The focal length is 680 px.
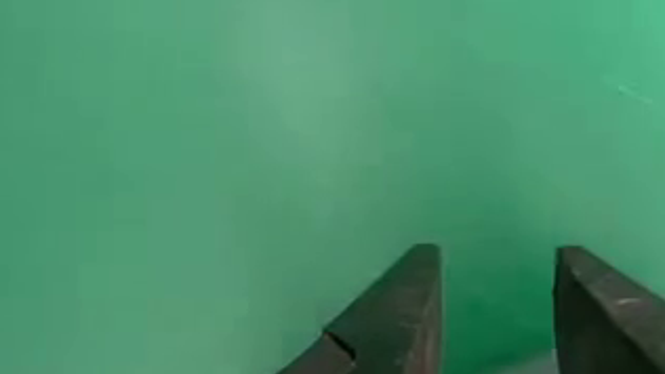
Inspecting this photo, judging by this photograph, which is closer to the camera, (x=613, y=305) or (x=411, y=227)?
(x=613, y=305)

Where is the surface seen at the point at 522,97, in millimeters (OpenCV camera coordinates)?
(73, -34, 254)

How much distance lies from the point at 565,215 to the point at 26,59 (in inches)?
8.22

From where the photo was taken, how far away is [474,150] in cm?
25.6

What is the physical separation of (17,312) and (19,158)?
0.057m

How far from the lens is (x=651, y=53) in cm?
24.8

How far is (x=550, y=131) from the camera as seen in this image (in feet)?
0.831

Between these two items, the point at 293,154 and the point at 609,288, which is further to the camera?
the point at 293,154

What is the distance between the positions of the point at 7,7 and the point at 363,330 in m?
0.242

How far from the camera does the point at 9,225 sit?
0.898 ft

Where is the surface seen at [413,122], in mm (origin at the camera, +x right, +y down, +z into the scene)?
(31, -24, 258)

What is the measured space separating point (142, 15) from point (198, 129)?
4.7 cm

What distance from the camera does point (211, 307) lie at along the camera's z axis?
0.268 metres

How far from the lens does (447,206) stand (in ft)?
0.847

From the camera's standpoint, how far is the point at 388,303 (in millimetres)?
84

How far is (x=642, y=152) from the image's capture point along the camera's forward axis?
9.84 inches

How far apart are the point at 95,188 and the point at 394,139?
0.112 m

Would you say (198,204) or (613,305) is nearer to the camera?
(613,305)

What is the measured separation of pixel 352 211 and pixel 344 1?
0.079m

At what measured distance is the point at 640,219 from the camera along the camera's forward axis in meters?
0.251

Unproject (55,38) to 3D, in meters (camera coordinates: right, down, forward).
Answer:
(-0.100, -0.055, 0.269)
